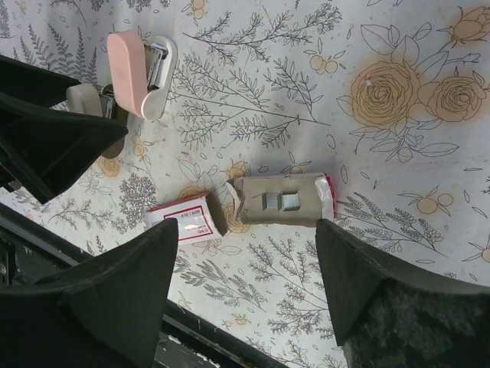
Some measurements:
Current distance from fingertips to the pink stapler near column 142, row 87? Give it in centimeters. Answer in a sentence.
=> The separation between the fingertips and the pink stapler near column 142, row 87 measures 14.7 centimetres.
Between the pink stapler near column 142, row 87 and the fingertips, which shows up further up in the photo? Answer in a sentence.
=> In the photo, the pink stapler near column 142, row 87 appears further up.
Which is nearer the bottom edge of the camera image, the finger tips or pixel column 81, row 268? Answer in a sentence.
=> Pixel column 81, row 268 is closer to the bottom edge than the finger tips.
